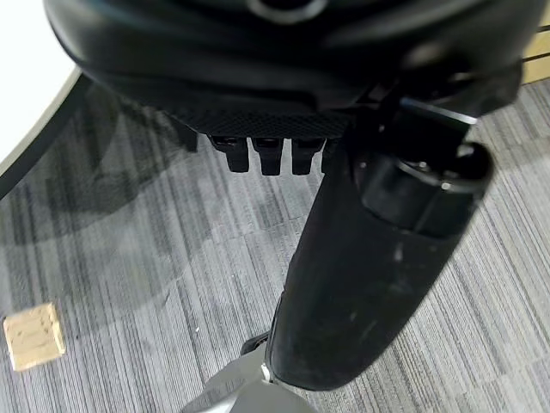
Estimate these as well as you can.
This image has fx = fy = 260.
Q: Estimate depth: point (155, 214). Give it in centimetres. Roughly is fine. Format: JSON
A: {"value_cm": 63}
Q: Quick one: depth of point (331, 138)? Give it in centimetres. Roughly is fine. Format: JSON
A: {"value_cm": 9}
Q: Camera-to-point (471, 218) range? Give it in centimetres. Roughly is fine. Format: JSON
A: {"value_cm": 5}
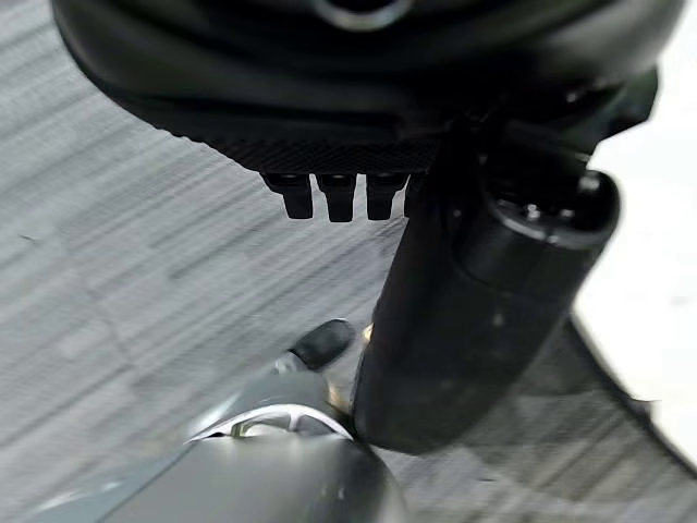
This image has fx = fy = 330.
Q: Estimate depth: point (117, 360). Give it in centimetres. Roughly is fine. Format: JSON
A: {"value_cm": 57}
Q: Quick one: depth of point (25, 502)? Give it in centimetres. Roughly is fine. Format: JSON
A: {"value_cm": 52}
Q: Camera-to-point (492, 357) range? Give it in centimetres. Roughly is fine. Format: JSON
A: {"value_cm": 6}
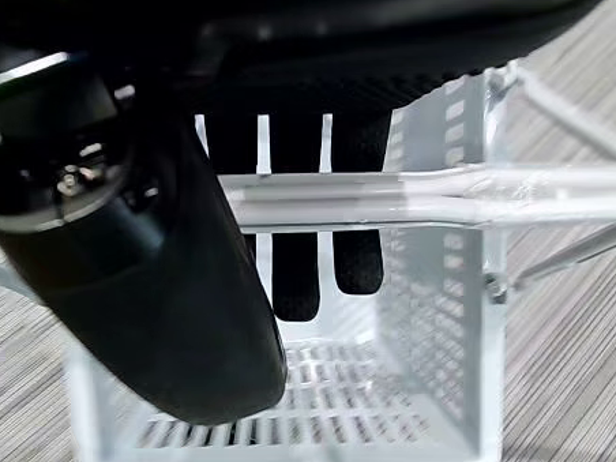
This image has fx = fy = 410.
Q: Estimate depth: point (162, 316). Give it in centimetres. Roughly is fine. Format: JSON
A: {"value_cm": 7}
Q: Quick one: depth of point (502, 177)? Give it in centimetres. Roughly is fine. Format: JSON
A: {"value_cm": 15}
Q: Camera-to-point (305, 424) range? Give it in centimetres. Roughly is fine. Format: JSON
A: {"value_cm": 31}
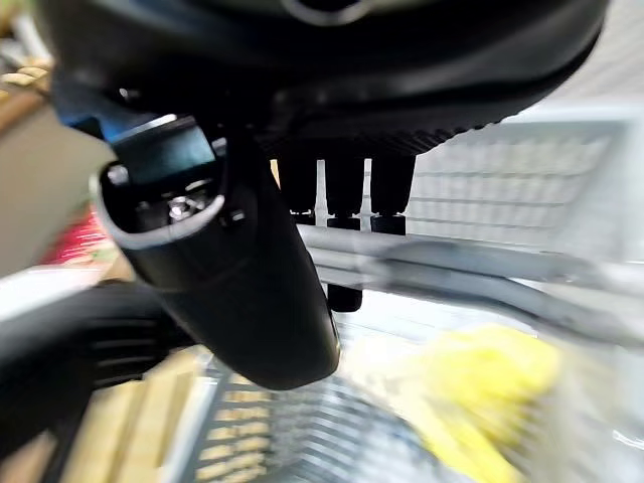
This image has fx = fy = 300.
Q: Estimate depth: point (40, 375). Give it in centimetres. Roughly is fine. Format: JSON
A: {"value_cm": 11}
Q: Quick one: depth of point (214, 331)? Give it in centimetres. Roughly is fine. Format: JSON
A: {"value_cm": 7}
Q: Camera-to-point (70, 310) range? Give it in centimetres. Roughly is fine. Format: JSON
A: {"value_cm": 11}
